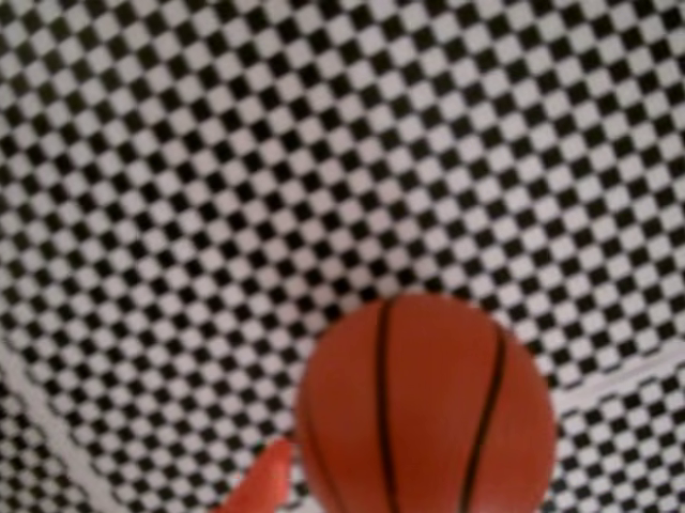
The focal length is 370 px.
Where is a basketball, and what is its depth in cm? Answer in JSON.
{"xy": [427, 412], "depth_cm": 6.8}
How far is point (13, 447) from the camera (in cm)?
13.8
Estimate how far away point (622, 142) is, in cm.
11.2
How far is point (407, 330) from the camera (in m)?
0.079
